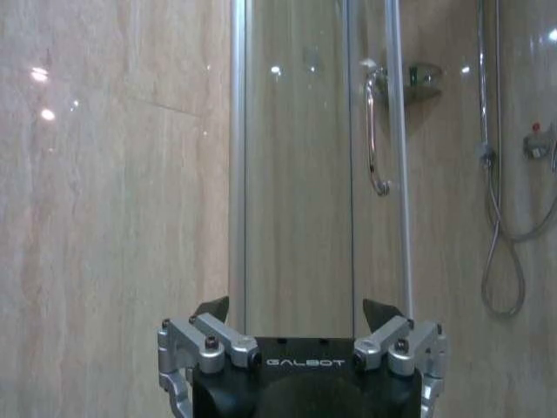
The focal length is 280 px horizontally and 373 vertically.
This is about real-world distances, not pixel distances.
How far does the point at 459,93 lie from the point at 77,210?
130.9 centimetres

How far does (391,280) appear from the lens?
1.539 ft

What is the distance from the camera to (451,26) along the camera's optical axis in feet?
3.84

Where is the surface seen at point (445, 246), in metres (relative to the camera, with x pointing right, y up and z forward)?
(0.653, -0.106, 1.144)

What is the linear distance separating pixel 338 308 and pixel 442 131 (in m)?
0.95

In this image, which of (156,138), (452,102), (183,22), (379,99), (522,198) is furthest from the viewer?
(452,102)

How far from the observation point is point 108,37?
24.41 inches

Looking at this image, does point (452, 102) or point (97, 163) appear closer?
point (97, 163)

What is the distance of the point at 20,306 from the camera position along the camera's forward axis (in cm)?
51.1

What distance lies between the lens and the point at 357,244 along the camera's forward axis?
0.50m

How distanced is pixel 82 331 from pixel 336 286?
0.51 m

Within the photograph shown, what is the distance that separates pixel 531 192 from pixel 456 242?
262 mm

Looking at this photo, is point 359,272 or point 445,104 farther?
point 445,104

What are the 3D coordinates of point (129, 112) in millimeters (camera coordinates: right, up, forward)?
(-350, 167, 638)

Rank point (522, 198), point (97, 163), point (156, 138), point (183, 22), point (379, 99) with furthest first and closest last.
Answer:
point (522, 198) > point (183, 22) > point (156, 138) > point (97, 163) > point (379, 99)

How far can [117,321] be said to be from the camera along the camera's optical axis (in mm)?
601

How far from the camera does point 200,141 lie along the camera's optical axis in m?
0.74

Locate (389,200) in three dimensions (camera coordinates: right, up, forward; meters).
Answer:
(0.178, 0.013, 0.477)

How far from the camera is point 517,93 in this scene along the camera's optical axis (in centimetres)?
100.2

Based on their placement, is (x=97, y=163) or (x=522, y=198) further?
(x=522, y=198)

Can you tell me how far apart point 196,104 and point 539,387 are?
4.059ft

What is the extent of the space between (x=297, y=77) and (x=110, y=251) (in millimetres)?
496

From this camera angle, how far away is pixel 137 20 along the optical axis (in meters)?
0.66
